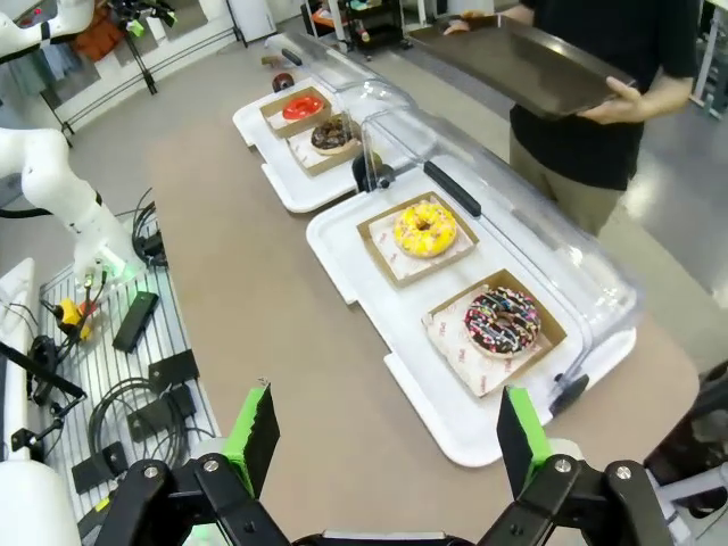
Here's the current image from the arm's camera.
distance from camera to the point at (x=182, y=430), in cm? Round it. Looks like 66 centimeters.
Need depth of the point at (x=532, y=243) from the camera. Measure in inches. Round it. 14 inches.
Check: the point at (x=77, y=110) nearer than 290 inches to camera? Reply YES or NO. YES
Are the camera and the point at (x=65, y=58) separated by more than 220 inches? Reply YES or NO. NO
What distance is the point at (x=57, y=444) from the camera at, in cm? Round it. Its depth is about 68 centimeters.
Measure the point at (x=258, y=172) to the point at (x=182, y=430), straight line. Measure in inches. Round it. I'd say 21 inches.
